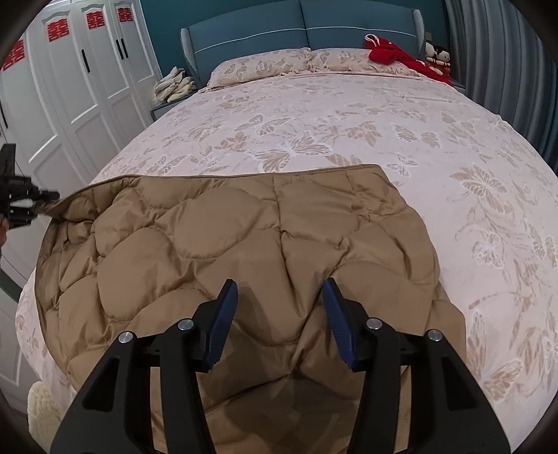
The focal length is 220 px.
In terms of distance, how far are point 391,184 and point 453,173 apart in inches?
8.32

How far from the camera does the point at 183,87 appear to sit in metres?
1.373

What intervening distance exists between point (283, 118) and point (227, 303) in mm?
535

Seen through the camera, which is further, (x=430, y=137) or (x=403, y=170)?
(x=430, y=137)

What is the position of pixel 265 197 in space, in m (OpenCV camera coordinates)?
(-0.012, -0.026, 0.189)

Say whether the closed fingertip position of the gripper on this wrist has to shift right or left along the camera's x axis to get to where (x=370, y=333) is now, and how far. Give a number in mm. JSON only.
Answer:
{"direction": "right", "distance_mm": 33}

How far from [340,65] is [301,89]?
0.518 m

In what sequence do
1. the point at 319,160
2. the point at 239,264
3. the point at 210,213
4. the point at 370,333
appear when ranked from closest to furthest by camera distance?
the point at 370,333
the point at 239,264
the point at 210,213
the point at 319,160

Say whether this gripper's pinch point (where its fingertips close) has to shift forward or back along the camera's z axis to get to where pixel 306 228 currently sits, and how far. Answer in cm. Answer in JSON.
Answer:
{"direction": "forward", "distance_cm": 2.4}

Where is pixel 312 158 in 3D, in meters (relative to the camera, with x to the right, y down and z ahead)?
(0.058, -0.118, 0.356)

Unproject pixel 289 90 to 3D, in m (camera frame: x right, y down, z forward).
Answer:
(0.043, -0.535, 0.727)

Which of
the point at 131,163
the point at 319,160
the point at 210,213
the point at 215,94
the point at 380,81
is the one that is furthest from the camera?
the point at 215,94

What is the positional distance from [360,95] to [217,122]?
0.493 meters

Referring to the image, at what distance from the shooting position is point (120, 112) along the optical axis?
114.4cm

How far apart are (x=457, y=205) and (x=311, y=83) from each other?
0.838 m

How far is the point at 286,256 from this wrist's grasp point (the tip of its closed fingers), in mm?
20

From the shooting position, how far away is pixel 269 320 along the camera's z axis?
11.2cm

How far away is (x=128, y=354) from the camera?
2.00 inches

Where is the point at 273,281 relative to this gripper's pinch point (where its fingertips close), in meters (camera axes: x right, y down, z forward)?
(-0.004, -0.004, -0.003)

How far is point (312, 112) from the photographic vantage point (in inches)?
20.29

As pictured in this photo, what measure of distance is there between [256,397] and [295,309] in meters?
0.057

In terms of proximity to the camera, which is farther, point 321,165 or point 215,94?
point 215,94

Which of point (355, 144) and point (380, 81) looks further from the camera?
point (380, 81)

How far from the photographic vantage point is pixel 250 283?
0.127m

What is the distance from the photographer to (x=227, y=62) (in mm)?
1075

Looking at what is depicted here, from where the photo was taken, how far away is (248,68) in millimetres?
1040

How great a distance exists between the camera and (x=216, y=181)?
0.223 m
